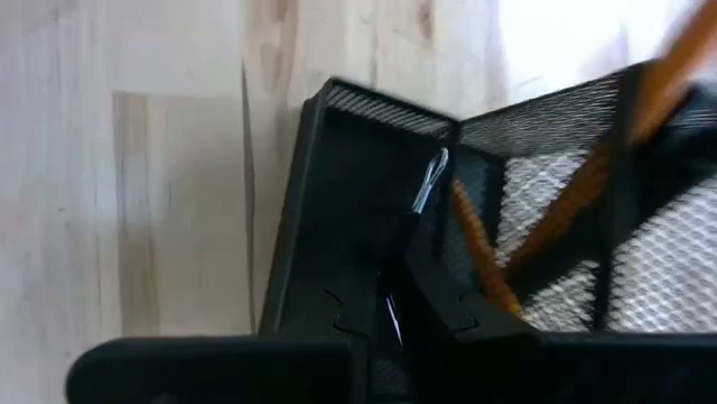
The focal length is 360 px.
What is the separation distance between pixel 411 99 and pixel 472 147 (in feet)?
0.118

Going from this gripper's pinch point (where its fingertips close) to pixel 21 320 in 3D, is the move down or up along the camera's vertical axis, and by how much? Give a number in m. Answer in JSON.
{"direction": "down", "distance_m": 0.020}

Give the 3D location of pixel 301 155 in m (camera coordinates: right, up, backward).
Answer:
(-0.020, 0.017, -0.131)

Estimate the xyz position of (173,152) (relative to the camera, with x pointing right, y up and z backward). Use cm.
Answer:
(-6.8, 1.9, -13.4)

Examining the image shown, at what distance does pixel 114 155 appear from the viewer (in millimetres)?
127

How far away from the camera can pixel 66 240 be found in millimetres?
122

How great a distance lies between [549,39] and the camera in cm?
20.2

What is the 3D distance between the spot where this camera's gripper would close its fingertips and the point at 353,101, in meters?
0.065

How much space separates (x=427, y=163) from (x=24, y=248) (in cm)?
15.2

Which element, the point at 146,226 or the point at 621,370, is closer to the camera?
the point at 621,370

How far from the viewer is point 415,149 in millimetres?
164

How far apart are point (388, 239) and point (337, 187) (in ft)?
0.104

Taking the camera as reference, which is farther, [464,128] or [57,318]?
[464,128]

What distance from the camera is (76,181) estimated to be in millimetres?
123

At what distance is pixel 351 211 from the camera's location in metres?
0.156

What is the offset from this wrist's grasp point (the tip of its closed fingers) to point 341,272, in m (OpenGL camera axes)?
(-0.017, -0.010, -0.045)

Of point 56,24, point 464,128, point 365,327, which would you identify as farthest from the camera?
point 464,128

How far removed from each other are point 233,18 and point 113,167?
0.234ft

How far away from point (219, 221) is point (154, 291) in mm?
33

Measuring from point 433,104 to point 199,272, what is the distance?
0.125 meters

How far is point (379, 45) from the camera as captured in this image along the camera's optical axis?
0.537 ft

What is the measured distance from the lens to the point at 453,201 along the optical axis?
0.156m

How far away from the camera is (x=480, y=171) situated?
0.567ft

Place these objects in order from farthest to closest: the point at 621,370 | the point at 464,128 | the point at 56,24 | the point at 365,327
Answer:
the point at 464,128, the point at 56,24, the point at 365,327, the point at 621,370

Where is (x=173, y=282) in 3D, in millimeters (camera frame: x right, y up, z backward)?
(-68, -29, -134)

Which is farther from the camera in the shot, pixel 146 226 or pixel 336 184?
pixel 336 184

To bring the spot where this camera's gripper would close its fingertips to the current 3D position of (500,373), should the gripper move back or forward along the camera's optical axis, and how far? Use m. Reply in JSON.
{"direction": "back", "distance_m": 0.063}
